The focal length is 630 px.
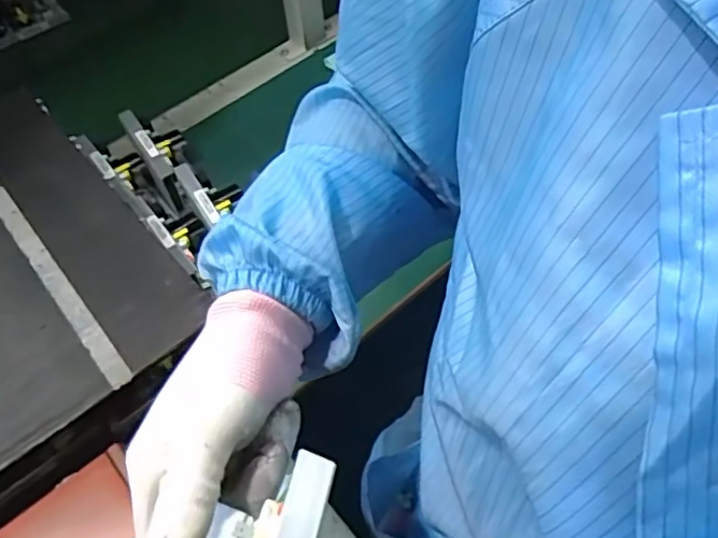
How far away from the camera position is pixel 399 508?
0.527 m

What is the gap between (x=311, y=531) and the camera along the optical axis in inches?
9.04

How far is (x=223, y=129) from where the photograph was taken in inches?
33.76

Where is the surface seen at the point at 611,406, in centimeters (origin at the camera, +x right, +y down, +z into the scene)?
(7.4, 4.0, 18.7)

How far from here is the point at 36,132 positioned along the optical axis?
2.153ft

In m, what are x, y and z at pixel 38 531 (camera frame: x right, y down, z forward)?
(-0.210, 0.172, 0.416)

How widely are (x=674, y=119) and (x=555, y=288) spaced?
2.33 inches

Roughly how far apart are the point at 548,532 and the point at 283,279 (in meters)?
0.172

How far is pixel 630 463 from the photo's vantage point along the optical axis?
0.619 feet

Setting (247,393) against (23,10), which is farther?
(23,10)

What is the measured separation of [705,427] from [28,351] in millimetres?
510

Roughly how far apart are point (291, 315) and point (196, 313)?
0.228m

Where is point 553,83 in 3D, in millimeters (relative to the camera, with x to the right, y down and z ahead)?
(61, -58, 197)

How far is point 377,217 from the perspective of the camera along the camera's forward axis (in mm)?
369

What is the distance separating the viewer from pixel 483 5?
8.14 inches

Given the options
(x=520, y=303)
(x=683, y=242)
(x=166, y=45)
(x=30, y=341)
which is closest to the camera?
(x=683, y=242)

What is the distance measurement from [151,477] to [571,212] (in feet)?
0.707

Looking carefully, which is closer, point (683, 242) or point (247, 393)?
point (683, 242)

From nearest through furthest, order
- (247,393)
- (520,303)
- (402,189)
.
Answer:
(520,303), (247,393), (402,189)

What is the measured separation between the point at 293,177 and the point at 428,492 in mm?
186

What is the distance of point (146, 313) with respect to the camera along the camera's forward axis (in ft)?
1.753

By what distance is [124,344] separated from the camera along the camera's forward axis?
1.696 ft

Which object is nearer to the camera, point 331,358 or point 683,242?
point 683,242
